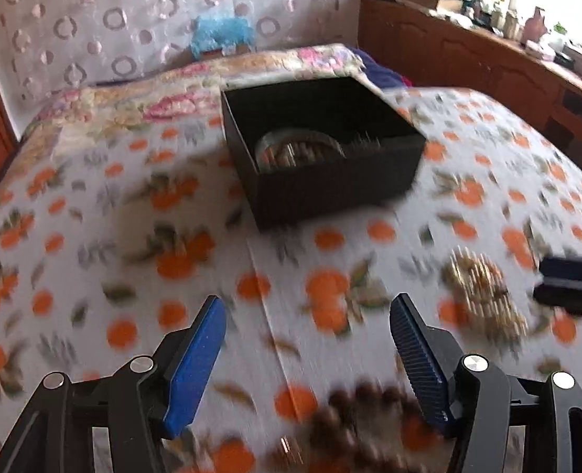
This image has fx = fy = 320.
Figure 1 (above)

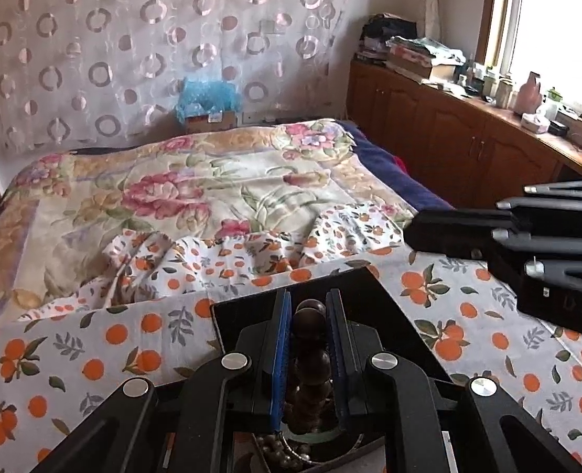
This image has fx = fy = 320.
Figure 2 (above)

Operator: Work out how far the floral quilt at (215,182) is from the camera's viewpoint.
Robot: ~1.004 m
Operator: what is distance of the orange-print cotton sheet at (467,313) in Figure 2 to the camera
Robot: ~0.286 m
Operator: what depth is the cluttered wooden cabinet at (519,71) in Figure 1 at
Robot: ~0.971 m
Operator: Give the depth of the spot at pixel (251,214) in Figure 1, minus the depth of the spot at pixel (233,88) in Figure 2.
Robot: -1.534 m
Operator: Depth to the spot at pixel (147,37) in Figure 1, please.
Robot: ~1.513 m
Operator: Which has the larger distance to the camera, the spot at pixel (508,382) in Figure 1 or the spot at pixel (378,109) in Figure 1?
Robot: the spot at pixel (378,109) in Figure 1
